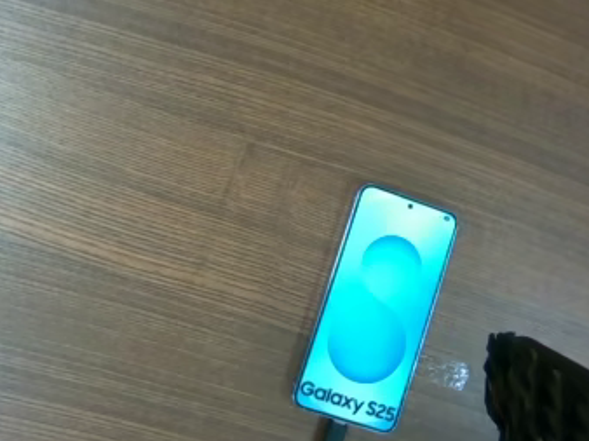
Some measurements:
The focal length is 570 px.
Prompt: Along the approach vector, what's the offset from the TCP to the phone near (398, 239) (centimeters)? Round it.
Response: 23 centimeters

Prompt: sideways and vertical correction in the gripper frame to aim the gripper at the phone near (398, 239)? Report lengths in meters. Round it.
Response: 0.10 meters right, 0.13 meters down

